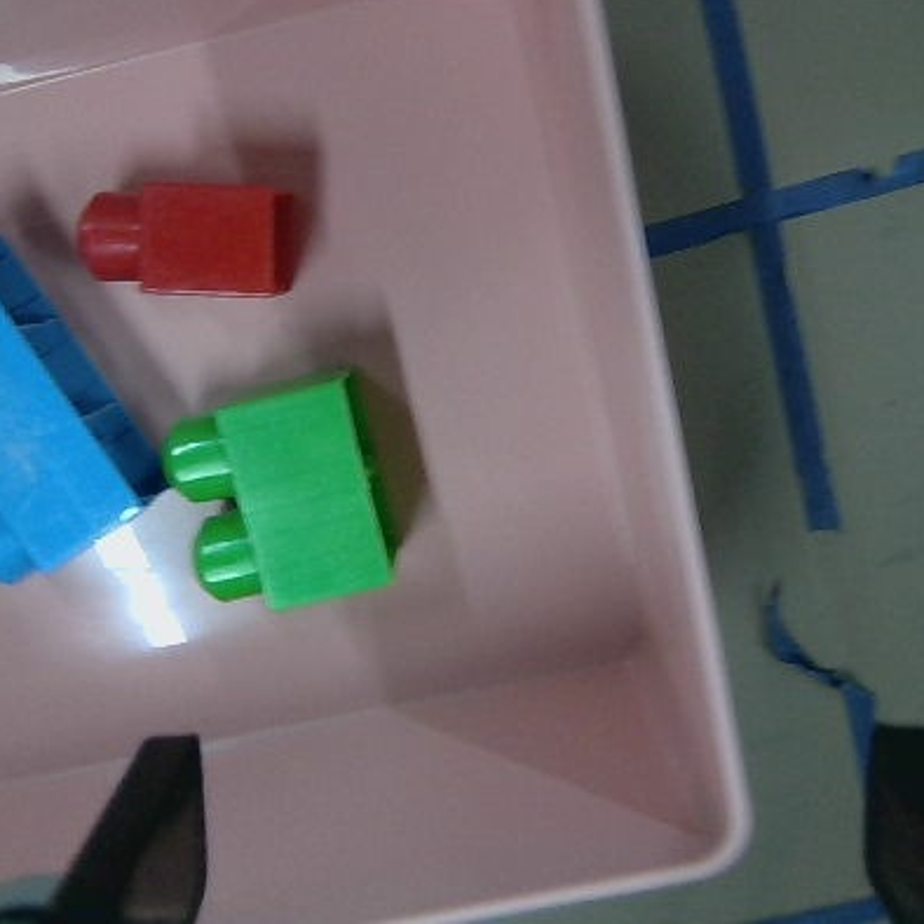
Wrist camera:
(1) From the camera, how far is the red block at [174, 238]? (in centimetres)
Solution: 30.9 cm
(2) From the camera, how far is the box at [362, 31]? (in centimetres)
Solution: 32.7 cm
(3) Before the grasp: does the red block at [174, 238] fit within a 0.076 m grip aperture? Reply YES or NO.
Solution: YES
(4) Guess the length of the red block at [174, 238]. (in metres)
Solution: 0.061 m
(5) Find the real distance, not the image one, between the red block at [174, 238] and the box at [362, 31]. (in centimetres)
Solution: 8.4 cm
